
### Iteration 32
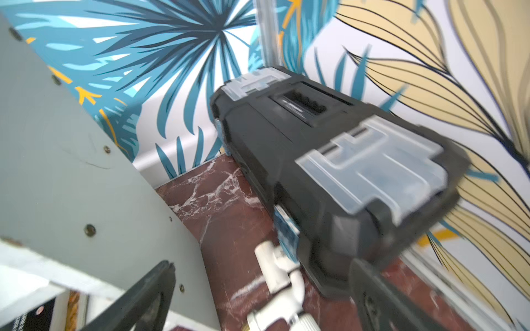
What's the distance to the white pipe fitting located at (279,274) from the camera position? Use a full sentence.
Seen from the camera, the white pipe fitting located at (279,274) lies at a depth of 28.0 centimeters.

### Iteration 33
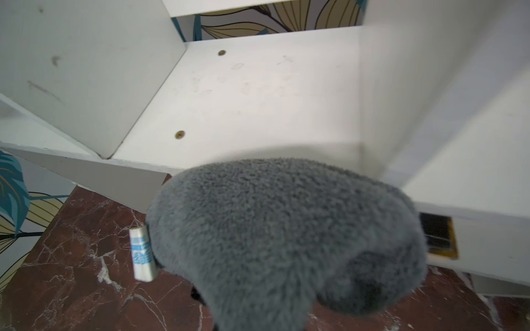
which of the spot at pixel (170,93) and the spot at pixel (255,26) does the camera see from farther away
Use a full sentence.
Depth comparison of the spot at pixel (170,93) and the spot at pixel (255,26): the farther is the spot at pixel (255,26).
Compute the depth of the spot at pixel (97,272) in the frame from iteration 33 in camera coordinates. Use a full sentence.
The z-distance from the camera to the spot at pixel (97,272) in the frame from iteration 33 is 36.5 centimeters.

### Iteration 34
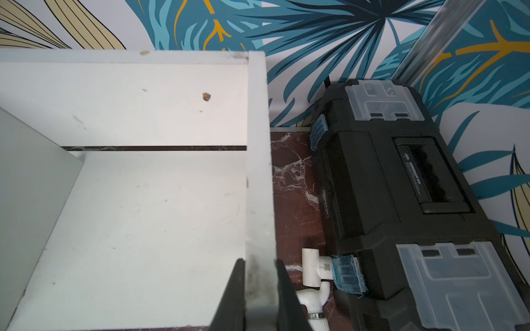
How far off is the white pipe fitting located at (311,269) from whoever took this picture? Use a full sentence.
Measured from the camera, the white pipe fitting located at (311,269) is 35.9 centimeters away.

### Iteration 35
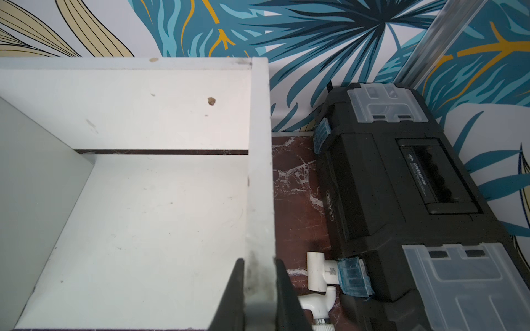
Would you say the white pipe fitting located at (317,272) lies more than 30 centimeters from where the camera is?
Yep.
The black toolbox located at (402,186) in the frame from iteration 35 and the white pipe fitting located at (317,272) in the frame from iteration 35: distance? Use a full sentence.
The Euclidean distance from the black toolbox located at (402,186) in the frame from iteration 35 to the white pipe fitting located at (317,272) in the frame from iteration 35 measures 20.7 centimeters.
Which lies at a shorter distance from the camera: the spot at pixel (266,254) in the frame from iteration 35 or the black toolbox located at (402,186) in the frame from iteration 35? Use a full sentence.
Of the spot at pixel (266,254) in the frame from iteration 35 and the black toolbox located at (402,186) in the frame from iteration 35, the shallower in depth is the spot at pixel (266,254) in the frame from iteration 35.
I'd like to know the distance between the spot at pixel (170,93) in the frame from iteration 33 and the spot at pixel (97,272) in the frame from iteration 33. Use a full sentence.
Measured point to point, the spot at pixel (170,93) in the frame from iteration 33 and the spot at pixel (97,272) in the frame from iteration 33 are 40.3 centimeters apart.
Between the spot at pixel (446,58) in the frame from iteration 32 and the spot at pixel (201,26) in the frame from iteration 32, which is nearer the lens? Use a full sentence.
In the comparison between the spot at pixel (201,26) in the frame from iteration 32 and the spot at pixel (446,58) in the frame from iteration 32, the closer to the camera is the spot at pixel (446,58) in the frame from iteration 32.
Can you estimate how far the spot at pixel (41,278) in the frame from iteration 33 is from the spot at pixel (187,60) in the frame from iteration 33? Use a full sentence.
In the real scene, the spot at pixel (187,60) in the frame from iteration 33 and the spot at pixel (41,278) in the frame from iteration 33 are separated by 52.7 centimeters, point to point.
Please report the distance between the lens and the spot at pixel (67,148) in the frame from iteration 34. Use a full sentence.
Looking through the camera, the spot at pixel (67,148) in the frame from iteration 34 is about 18.8 centimeters away.
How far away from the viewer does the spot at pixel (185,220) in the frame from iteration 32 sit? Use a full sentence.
Looking through the camera, the spot at pixel (185,220) in the frame from iteration 32 is about 41.4 centimeters away.
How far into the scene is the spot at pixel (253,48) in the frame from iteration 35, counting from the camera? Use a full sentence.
The range from the camera to the spot at pixel (253,48) in the frame from iteration 35 is 37.8 centimeters.
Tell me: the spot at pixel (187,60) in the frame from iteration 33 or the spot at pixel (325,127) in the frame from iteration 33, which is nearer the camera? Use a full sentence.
Of the spot at pixel (187,60) in the frame from iteration 33 and the spot at pixel (325,127) in the frame from iteration 33, the camera is closer to the spot at pixel (325,127) in the frame from iteration 33.
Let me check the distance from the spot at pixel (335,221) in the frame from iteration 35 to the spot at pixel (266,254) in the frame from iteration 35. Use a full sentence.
The distance separating the spot at pixel (335,221) in the frame from iteration 35 and the spot at pixel (266,254) in the frame from iteration 35 is roughly 32.4 centimeters.
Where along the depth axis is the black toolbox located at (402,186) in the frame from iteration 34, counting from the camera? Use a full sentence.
Looking through the camera, the black toolbox located at (402,186) in the frame from iteration 34 is about 28.1 centimeters away.
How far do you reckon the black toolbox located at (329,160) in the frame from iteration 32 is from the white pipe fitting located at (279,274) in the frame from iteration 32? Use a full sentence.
As the crow flies, the black toolbox located at (329,160) in the frame from iteration 32 to the white pipe fitting located at (279,274) in the frame from iteration 32 is 18.2 centimeters.
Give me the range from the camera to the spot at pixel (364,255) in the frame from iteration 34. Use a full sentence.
From the look of it, the spot at pixel (364,255) in the frame from iteration 34 is 26.3 centimeters from the camera.
